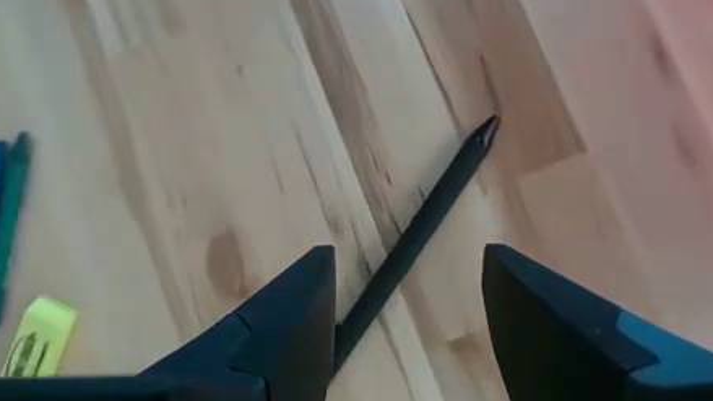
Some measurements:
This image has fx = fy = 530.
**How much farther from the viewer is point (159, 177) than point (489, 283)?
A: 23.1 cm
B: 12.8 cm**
B

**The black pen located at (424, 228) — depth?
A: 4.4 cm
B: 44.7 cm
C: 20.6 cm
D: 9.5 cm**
C

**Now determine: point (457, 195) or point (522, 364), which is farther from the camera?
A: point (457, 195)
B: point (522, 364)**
A

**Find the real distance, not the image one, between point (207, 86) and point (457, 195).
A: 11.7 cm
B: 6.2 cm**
A

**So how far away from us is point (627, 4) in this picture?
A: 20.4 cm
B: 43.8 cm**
A

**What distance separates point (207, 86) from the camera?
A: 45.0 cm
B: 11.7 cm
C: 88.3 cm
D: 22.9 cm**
D

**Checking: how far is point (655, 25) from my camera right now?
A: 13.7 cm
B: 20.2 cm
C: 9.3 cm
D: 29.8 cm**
B

